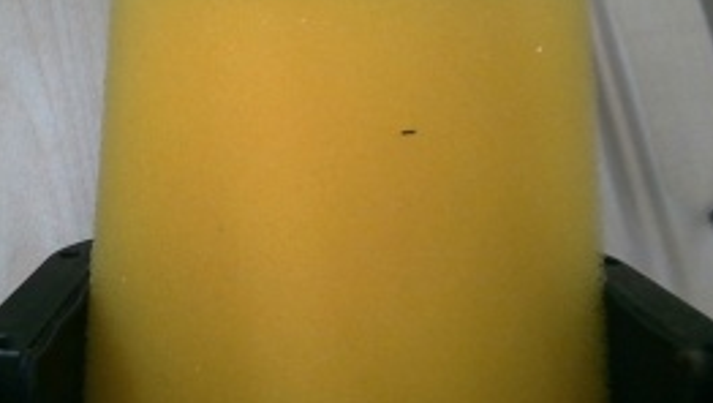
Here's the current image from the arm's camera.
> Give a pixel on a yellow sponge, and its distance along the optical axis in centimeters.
(346, 270), 8cm
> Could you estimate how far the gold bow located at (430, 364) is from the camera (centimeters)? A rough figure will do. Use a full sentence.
This image doesn't seem to have a gold bow in it.
